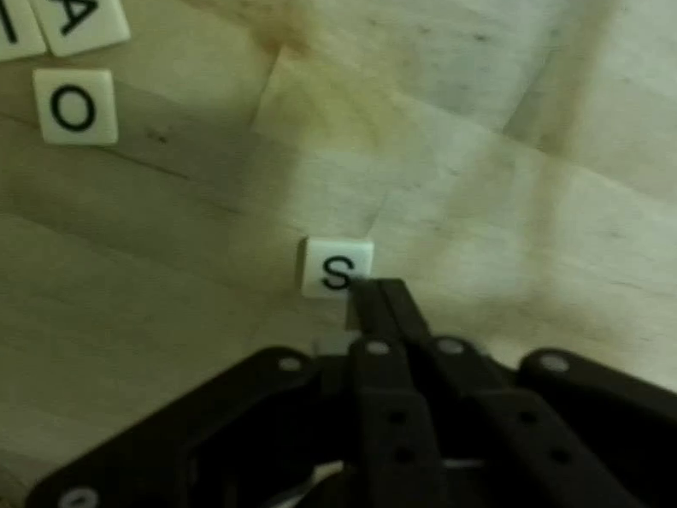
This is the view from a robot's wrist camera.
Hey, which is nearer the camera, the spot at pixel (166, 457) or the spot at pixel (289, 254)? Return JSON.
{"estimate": "spot at pixel (166, 457)"}

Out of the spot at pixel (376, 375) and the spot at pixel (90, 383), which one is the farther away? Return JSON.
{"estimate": "spot at pixel (90, 383)"}

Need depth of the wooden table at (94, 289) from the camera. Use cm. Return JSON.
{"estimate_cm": 17.8}

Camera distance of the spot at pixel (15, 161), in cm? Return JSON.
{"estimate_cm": 15.6}

